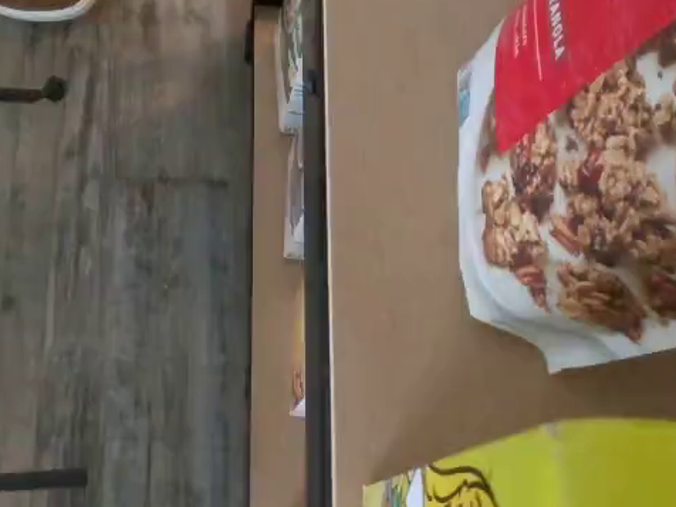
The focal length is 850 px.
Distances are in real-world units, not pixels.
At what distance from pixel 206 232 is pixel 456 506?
90.9 cm

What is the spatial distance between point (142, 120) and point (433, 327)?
87.7 cm

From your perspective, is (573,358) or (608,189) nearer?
(608,189)

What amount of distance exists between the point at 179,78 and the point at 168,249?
0.769 ft

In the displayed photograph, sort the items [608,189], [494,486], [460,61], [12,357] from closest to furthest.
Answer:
[494,486] → [608,189] → [460,61] → [12,357]

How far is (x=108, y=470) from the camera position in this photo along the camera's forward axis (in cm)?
95.1

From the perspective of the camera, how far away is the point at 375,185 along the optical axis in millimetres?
302

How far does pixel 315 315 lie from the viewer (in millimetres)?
316

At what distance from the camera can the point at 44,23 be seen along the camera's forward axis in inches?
44.20

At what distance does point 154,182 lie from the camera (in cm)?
107.0

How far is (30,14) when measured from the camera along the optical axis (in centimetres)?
108.3

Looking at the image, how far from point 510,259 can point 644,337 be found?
0.04 m

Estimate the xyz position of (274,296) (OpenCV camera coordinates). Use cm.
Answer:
(-7.2, 4.8, 96.9)

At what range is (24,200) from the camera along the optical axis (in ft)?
3.42

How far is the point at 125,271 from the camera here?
1028 mm

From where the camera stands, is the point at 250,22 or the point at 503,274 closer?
the point at 503,274

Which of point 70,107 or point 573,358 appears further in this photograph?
point 70,107

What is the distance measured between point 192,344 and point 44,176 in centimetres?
27.4

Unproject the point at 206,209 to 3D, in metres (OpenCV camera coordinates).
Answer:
(-0.163, -0.054, 1.067)

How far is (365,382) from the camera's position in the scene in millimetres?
279

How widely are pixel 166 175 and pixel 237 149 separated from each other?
95 millimetres

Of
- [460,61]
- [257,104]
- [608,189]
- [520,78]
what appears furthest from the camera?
[257,104]

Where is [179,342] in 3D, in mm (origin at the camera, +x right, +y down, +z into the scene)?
(-185, 105, 1008)
